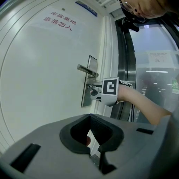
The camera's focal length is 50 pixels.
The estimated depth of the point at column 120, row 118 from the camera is 54 centimetres.
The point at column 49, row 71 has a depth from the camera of 19 centimetres.
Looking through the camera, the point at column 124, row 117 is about 52 centimetres away.
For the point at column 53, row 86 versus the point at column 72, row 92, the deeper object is the point at column 72, row 92.
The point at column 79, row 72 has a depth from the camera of 29 centimetres.
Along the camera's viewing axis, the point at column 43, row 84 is 18 centimetres out.
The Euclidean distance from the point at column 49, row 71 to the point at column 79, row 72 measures 15 centimetres.
